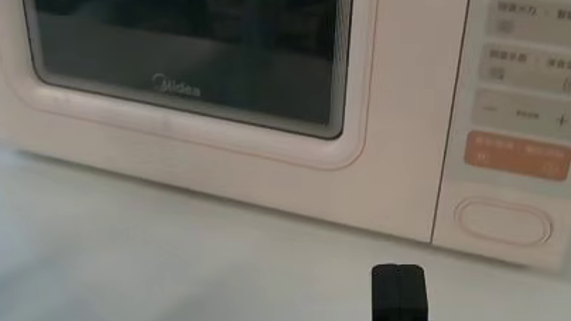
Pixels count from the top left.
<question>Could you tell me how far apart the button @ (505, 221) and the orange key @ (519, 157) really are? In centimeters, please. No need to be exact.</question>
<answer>4 cm</answer>
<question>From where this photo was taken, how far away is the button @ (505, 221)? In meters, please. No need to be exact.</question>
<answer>0.33 m</answer>
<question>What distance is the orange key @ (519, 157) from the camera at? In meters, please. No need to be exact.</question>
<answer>0.31 m</answer>
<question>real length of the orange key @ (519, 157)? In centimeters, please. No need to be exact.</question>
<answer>6 cm</answer>
